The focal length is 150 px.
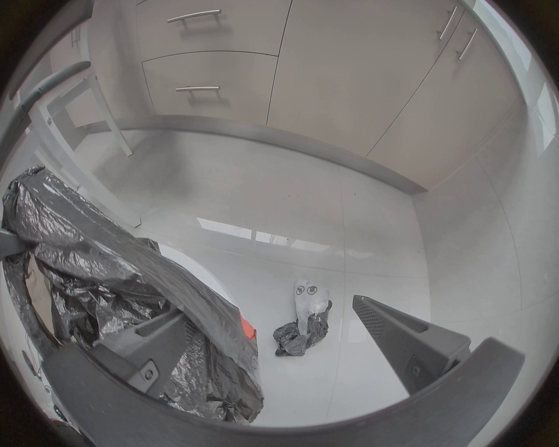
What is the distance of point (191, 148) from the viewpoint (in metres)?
0.51

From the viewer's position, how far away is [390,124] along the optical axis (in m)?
0.36

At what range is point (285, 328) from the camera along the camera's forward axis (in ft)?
0.98

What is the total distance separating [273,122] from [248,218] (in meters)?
0.33

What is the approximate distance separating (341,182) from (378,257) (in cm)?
31.7

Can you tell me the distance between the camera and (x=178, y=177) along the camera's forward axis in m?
0.44

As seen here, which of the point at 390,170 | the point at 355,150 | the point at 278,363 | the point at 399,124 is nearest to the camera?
the point at 278,363

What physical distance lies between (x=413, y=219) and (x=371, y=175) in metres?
0.30

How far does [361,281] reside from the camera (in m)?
0.41

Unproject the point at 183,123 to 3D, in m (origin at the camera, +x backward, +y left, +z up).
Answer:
(-0.516, 0.419, 0.439)

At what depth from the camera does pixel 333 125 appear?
1.369 feet

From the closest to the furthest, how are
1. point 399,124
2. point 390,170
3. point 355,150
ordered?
point 399,124 → point 355,150 → point 390,170

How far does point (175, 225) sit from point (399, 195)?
946mm

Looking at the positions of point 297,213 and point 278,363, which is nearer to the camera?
point 278,363

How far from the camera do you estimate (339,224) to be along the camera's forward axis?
0.48m

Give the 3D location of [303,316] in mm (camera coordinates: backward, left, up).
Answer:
(-305, -53, -206)

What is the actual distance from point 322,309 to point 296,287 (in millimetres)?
86

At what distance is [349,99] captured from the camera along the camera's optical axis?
0.33m

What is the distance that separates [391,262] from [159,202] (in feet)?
2.66

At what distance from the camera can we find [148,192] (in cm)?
39.9

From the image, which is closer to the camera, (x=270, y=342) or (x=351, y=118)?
(x=270, y=342)

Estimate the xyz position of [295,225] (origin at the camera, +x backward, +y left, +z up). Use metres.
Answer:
(-0.451, -0.047, -0.005)

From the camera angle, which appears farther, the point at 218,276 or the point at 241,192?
the point at 241,192
